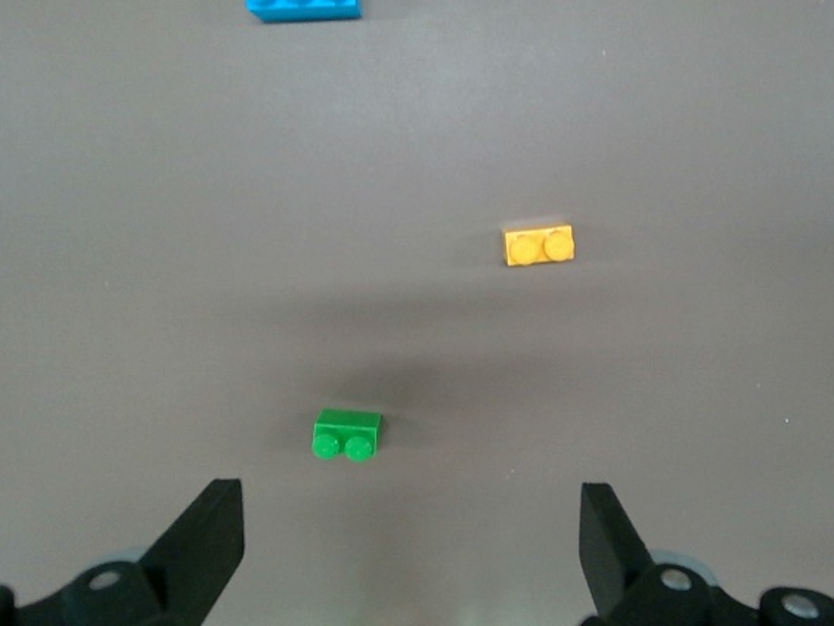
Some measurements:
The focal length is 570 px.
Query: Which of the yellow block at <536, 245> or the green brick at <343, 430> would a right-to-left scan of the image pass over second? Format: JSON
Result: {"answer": "the green brick"}
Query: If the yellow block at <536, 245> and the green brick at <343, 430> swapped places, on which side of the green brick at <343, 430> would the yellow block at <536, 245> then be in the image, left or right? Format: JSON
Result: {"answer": "left"}
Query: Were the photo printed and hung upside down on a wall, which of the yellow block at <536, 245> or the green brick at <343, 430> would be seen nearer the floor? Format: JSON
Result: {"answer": "the yellow block"}
